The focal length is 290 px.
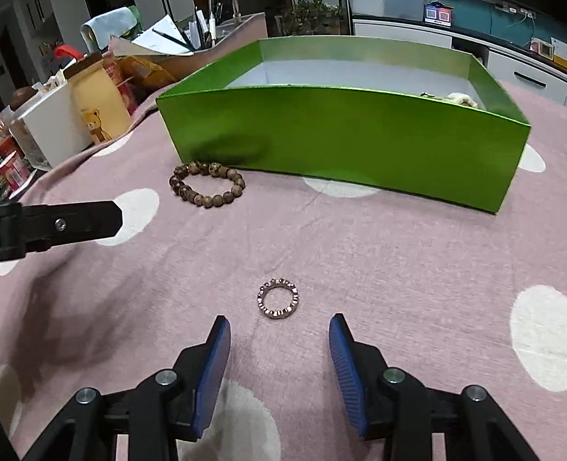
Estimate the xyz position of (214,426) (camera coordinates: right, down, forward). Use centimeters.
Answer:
(-3.2, 9.0, 10.7)

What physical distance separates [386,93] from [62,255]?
0.284 meters

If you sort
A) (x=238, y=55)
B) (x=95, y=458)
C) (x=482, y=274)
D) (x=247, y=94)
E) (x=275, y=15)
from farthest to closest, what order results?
(x=275, y=15) > (x=238, y=55) > (x=247, y=94) > (x=482, y=274) > (x=95, y=458)

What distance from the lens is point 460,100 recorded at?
0.206 meters

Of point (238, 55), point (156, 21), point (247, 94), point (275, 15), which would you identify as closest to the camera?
point (247, 94)

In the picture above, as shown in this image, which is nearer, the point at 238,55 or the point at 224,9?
the point at 238,55

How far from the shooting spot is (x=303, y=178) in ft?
0.707

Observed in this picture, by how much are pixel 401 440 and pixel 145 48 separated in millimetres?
502

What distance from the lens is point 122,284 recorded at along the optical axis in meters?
0.171

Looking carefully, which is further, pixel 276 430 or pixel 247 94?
pixel 247 94

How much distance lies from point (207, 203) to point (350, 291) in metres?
0.121

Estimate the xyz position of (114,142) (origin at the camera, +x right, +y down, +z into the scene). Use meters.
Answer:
(-0.238, -0.129, 0.342)

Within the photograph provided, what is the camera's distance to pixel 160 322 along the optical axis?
14.8cm

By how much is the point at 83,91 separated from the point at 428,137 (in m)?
0.411

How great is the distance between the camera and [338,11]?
1.447m

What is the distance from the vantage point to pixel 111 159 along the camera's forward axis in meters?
0.305

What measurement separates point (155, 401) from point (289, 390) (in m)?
0.071

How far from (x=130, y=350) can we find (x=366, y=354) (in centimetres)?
13.0

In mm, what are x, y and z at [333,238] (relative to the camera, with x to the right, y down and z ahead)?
(31, 5, 173)

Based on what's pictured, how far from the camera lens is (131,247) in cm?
19.5

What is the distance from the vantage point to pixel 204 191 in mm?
224

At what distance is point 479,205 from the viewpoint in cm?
16.7

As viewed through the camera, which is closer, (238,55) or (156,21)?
(238,55)
